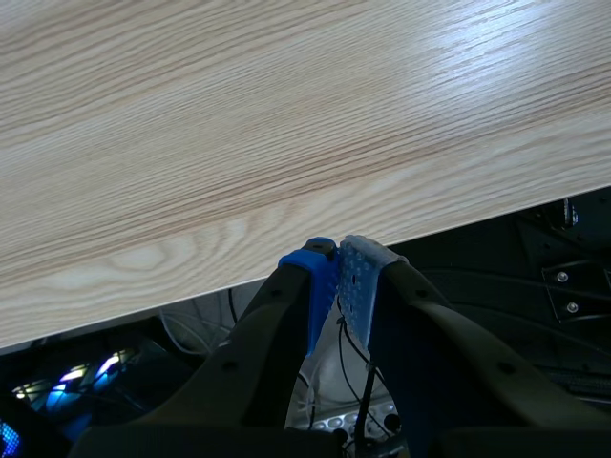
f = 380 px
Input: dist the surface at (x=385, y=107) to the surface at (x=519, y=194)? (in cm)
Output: Just about 7.5 centimeters.
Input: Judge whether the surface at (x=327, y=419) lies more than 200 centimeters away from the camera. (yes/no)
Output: No
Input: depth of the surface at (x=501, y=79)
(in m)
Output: Around 0.175 meters.
